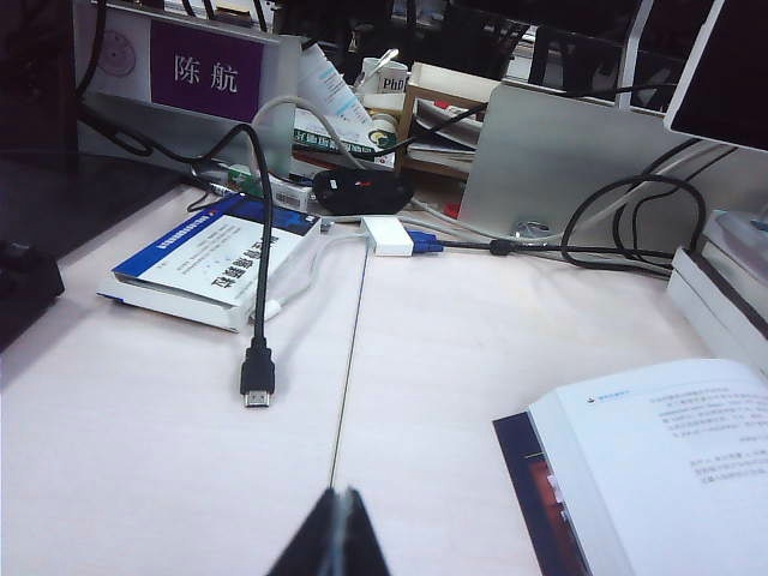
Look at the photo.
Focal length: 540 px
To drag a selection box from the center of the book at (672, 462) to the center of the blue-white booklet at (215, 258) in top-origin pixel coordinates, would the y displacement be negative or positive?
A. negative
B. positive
A.
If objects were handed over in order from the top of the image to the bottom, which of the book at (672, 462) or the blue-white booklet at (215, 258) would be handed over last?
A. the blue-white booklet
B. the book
B.
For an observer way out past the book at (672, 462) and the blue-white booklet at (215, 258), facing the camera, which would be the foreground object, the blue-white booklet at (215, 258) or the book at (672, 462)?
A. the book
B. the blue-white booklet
B.
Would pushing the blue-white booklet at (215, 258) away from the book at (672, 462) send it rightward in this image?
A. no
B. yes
A.
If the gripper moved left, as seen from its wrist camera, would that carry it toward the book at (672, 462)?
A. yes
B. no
B.
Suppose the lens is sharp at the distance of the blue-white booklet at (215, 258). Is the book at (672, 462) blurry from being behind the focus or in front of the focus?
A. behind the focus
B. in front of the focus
B.
